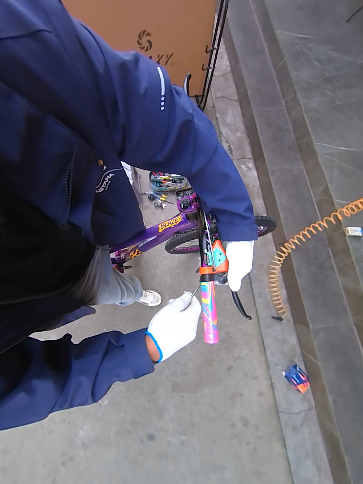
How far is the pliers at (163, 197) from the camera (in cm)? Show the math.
Opposite edges: (150, 193), (172, 201)
Actual size parallel to the image plane ≈ 19.4 cm
Size in the image = √((172 − 150)² + (201 − 193)²) = 23 px
Focal length ≈ 180 px
Depth = focal length × actual size / size in the image = 180 × 19.4 / 23 = 151.8 cm
